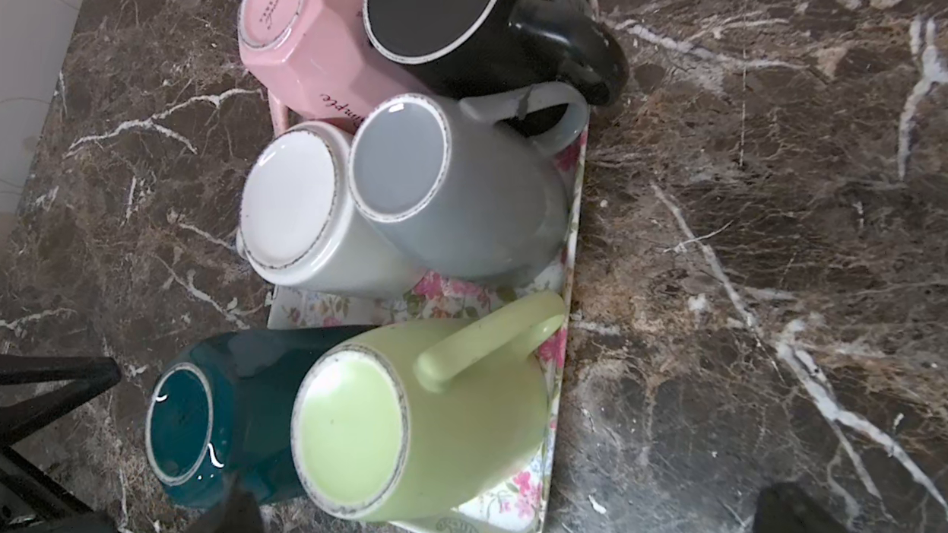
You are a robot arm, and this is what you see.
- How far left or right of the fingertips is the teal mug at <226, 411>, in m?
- Should be 0.12 m to the left.
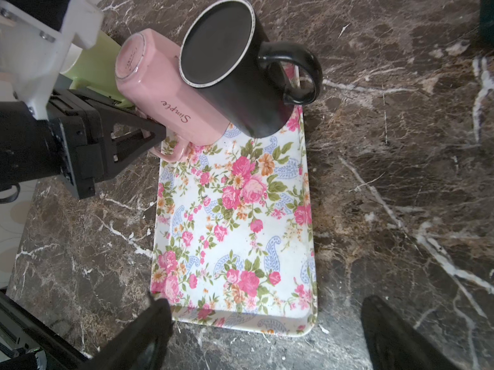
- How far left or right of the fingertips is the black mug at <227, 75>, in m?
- Should be 0.03 m to the left.
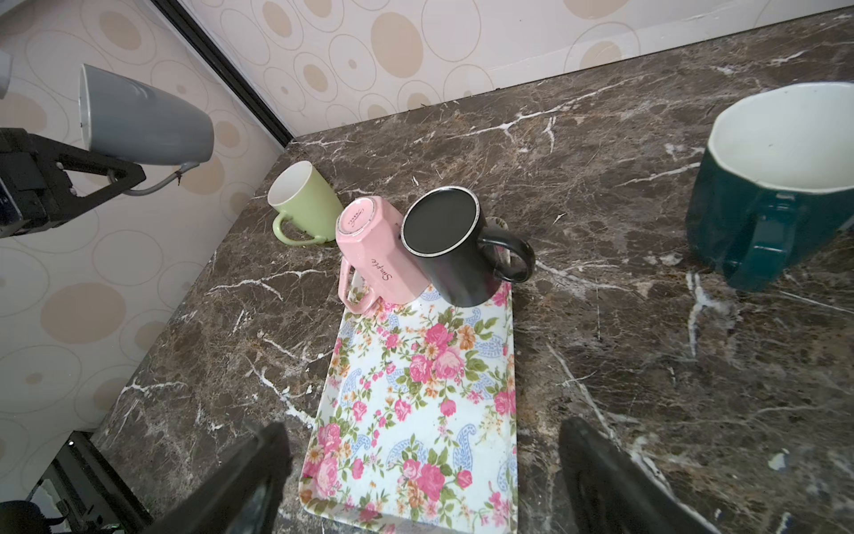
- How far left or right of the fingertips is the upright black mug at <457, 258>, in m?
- Should be 0.03 m to the right.
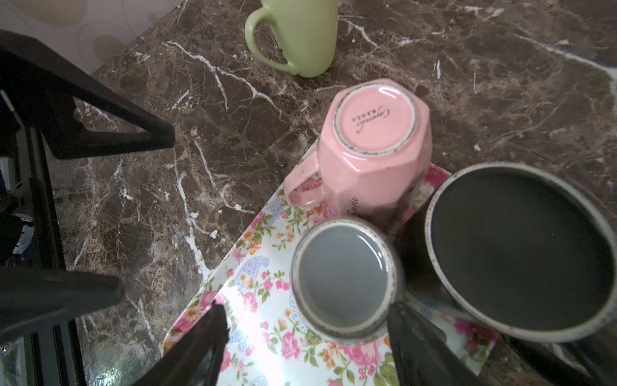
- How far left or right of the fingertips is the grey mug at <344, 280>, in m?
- Should be 0.02 m to the right.
